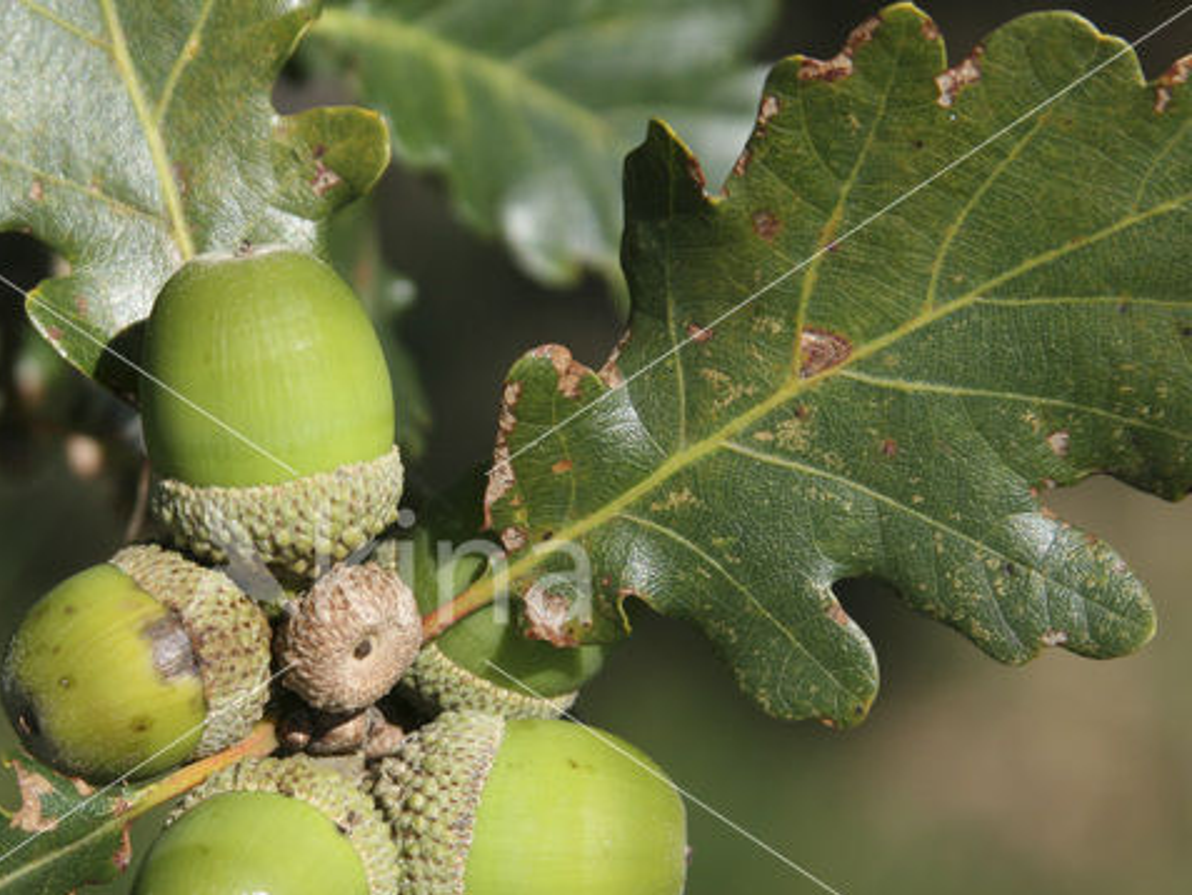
The cluster of acorns lies at roughly 173mm from the camera.
The distance from the camera to the large green acorn at [268, 413] is 170mm.
The distance from the camera to the spot at [973, 218] is 167mm.
